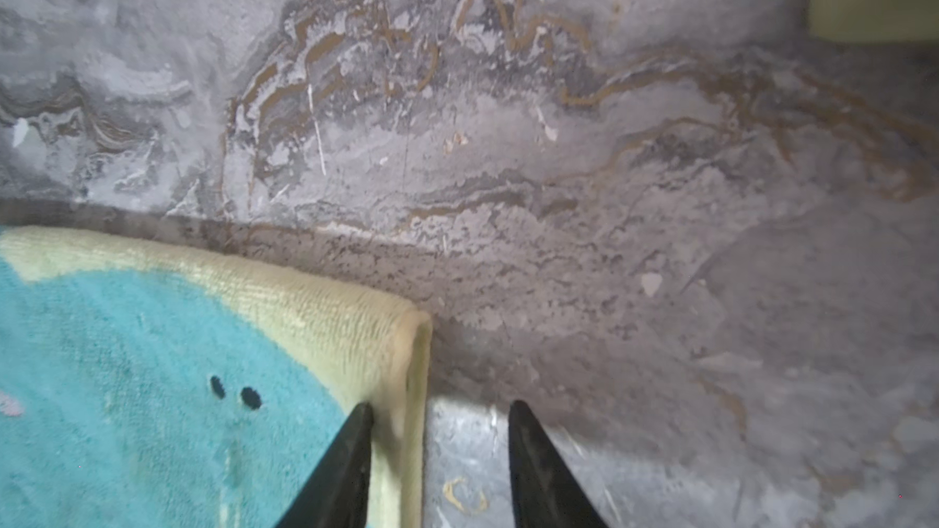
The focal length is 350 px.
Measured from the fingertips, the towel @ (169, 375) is 10.2cm away.
